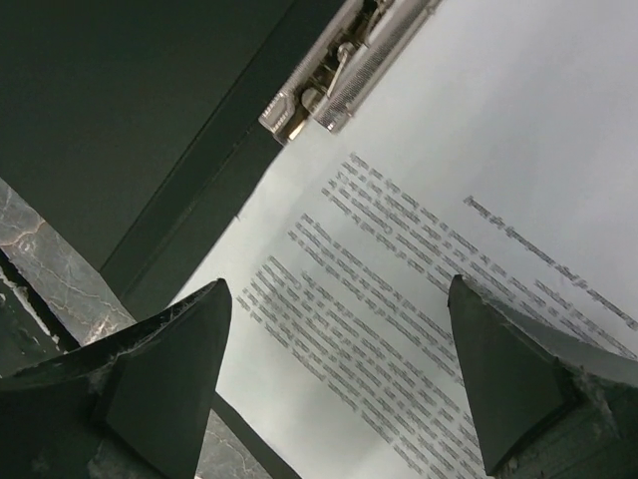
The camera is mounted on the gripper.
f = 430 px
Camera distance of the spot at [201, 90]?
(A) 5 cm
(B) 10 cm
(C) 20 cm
C

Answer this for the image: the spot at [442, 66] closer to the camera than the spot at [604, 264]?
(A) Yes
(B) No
B

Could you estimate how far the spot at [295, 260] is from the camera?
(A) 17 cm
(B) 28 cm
A

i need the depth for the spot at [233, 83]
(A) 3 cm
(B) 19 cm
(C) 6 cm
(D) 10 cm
B

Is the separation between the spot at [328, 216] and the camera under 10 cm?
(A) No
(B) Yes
A

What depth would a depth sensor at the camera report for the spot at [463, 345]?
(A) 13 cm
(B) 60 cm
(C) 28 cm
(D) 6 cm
A

